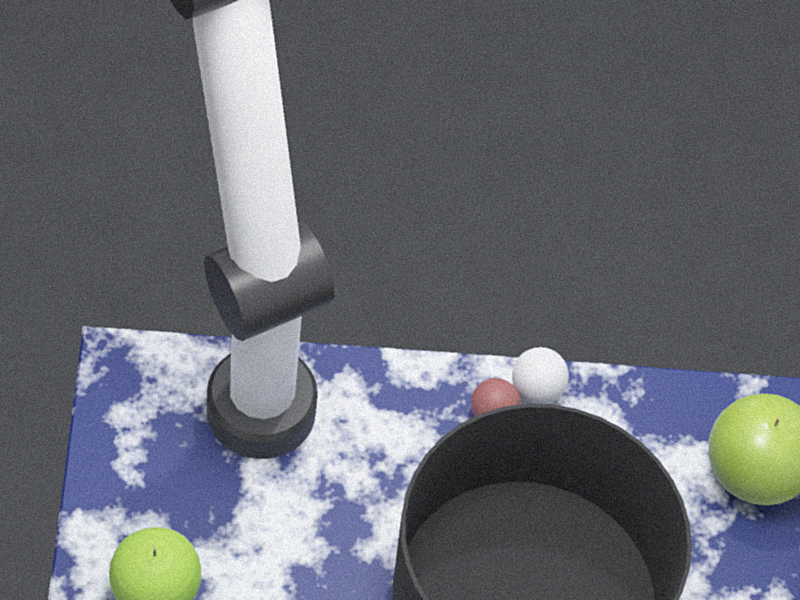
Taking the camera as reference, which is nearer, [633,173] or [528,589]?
[528,589]

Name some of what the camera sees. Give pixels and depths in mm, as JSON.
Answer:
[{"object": "ball", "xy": [493, 395], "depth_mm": 1711}]

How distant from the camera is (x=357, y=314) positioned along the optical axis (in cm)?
261.6

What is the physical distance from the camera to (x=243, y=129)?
144.6cm

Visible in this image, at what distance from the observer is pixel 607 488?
1680 millimetres

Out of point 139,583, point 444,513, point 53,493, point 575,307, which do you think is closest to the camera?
point 139,583

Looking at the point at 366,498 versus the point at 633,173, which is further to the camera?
the point at 633,173

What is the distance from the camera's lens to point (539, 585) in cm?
167.0

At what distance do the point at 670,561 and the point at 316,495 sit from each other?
26.6cm

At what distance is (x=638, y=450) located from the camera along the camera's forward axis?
1.61m

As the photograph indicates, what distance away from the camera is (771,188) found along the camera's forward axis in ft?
9.03

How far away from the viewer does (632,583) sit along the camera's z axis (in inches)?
66.02

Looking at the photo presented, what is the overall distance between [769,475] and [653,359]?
3.120ft

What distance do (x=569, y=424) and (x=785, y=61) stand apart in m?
1.33

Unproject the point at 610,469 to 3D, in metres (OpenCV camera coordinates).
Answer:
(0.151, 0.122, 1.659)

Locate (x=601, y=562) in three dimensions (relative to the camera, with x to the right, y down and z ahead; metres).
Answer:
(0.147, 0.192, 1.684)

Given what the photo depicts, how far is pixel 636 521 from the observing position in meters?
1.67

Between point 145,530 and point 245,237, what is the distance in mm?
241
